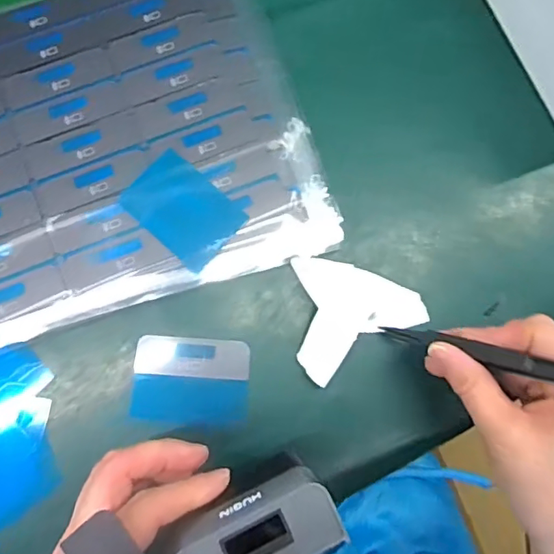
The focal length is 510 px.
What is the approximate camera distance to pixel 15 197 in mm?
311

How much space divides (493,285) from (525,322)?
0.287 ft

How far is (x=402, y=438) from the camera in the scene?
0.337 m

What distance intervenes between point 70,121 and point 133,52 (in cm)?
6.5

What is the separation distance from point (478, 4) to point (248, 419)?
34.2cm

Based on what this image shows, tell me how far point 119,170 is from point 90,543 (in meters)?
0.208

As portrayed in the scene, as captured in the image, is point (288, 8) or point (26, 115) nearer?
point (26, 115)

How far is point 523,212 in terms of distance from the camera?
0.369 m

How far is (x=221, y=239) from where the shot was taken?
1.077 ft

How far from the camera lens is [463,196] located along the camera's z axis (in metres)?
0.369

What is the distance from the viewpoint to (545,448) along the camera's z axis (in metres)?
0.264

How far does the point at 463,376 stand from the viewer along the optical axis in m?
0.291

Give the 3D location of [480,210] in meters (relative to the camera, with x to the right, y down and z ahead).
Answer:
(0.137, -0.050, 0.367)

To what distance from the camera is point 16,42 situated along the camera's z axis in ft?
1.066

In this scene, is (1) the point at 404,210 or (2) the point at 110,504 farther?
(1) the point at 404,210

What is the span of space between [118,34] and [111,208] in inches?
4.96

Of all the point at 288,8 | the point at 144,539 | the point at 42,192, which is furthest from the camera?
the point at 288,8

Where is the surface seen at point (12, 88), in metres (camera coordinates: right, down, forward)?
(-0.179, -0.129, 0.319)

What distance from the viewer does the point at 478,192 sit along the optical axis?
36.9 centimetres

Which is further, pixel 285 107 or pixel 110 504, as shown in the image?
pixel 285 107

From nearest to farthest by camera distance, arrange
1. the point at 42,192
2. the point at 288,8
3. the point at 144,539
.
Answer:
the point at 144,539 < the point at 42,192 < the point at 288,8

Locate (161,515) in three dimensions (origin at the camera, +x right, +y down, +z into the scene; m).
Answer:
(-0.052, 0.101, 0.230)

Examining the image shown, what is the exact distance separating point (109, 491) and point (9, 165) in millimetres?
210
